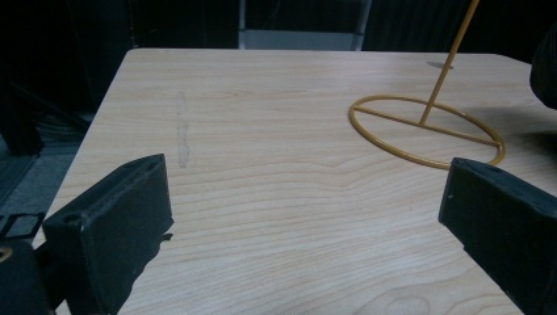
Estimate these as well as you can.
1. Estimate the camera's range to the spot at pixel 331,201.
205 mm.
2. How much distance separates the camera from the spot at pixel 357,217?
194 mm.
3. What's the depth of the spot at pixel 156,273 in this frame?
148 mm.
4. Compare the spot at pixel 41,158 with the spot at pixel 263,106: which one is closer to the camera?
The spot at pixel 263,106.
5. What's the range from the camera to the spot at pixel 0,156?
1145 mm.
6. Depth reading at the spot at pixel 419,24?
2289 mm.
